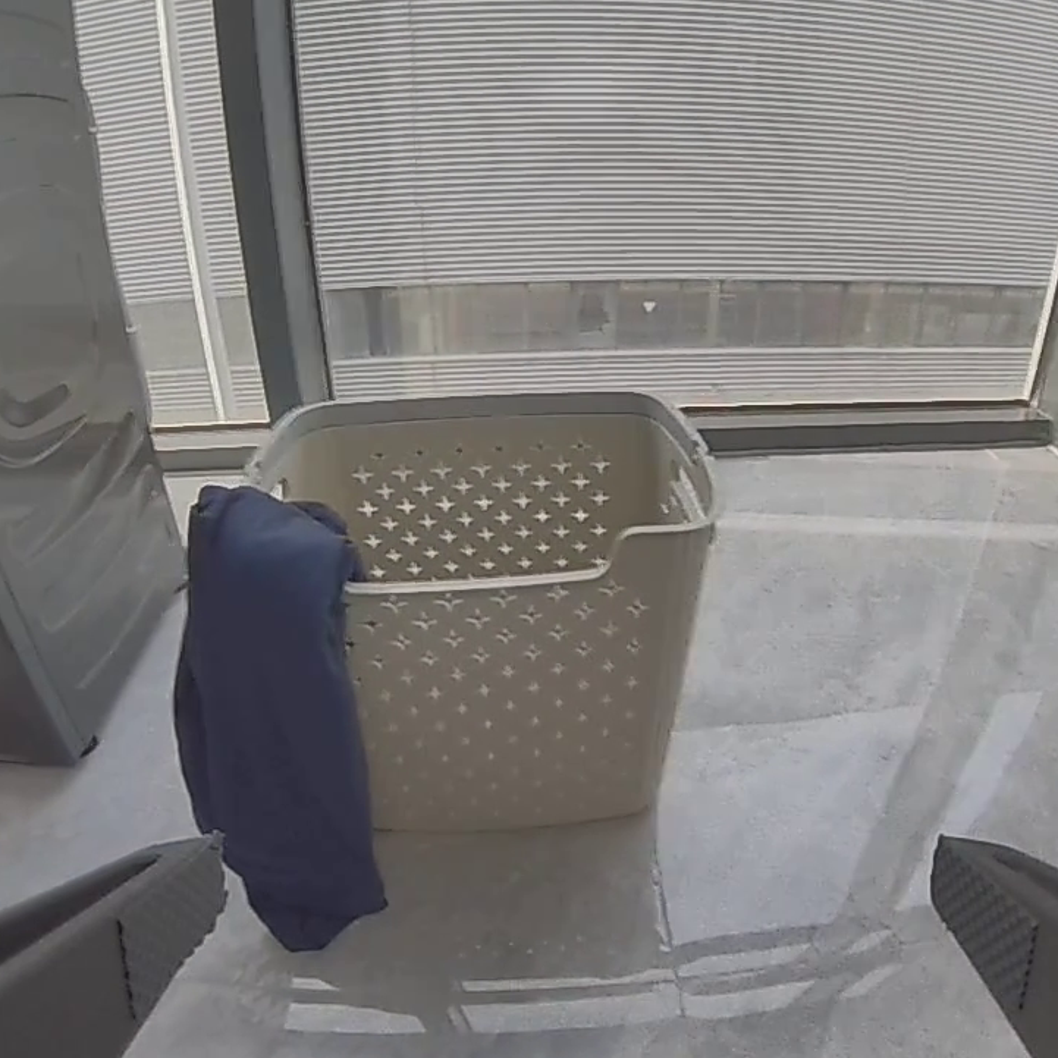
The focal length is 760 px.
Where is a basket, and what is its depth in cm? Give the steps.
Pixel: (531, 537)
Edges: (479, 397), (496, 829)
Span in pixels = √((496 - 479)² + (829 - 397)²) = 432 px
Actual span ≈ 41.5 cm
Distance = focal length · actual span / span in pixels = 760 · 41.5 / 432 = 73.0 cm
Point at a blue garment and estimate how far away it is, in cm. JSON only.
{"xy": [267, 718], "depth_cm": 51.0}
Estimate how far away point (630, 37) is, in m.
1.114
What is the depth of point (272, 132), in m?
1.035
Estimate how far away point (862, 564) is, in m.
1.076
